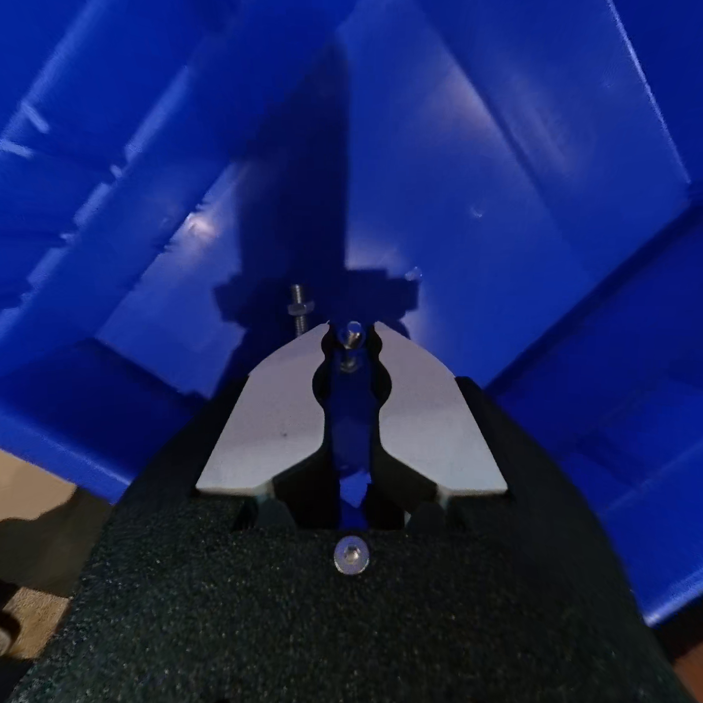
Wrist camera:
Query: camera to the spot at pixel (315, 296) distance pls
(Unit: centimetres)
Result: 14.9 centimetres
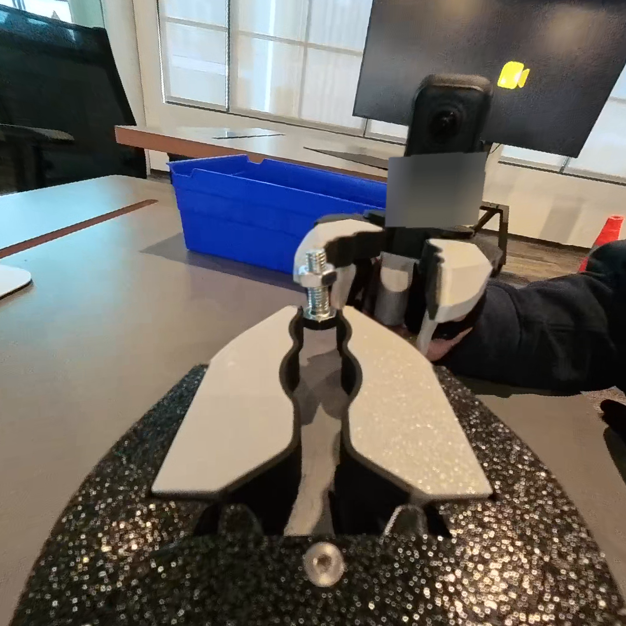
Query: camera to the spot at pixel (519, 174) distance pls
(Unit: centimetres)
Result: 359.0 centimetres
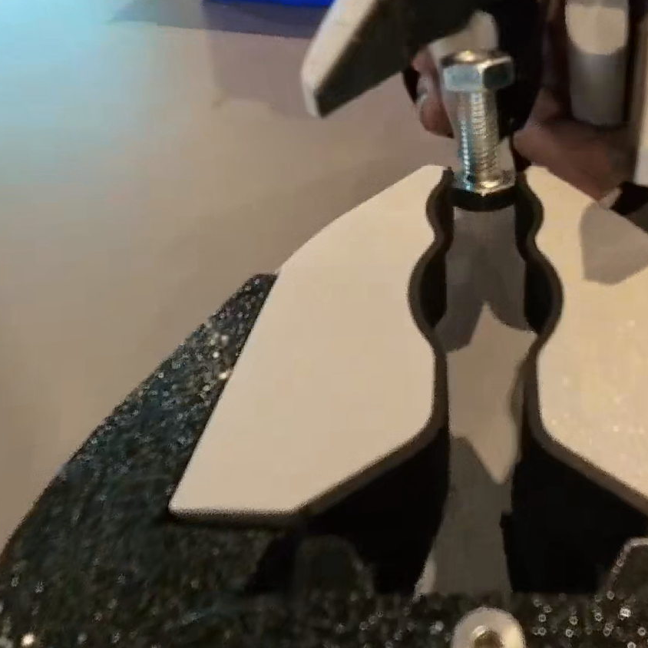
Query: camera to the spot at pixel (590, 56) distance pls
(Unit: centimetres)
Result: 15.0 centimetres
